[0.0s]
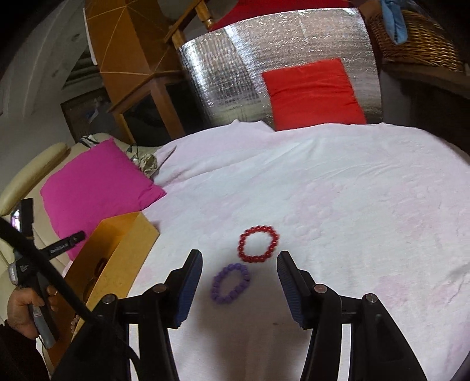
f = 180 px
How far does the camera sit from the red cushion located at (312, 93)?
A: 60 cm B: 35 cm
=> A
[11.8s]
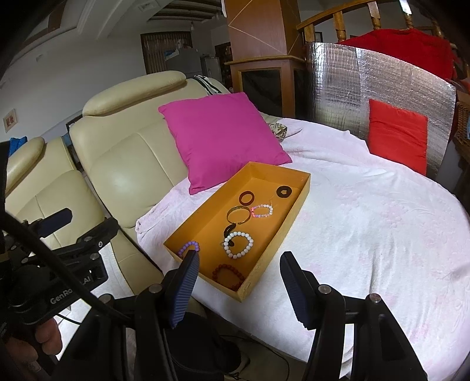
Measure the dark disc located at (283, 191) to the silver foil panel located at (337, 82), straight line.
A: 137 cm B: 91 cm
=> B
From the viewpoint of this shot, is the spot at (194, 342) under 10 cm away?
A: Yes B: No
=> B
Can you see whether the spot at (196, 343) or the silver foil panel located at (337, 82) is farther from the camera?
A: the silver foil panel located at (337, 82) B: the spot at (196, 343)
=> A
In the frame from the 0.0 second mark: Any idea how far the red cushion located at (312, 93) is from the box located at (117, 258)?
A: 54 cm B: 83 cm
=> B
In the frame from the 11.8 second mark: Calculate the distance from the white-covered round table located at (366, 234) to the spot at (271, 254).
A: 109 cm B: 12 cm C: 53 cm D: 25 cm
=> D
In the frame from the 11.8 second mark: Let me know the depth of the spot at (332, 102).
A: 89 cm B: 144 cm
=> A
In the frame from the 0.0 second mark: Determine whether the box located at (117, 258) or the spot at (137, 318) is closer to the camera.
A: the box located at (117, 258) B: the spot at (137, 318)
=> B
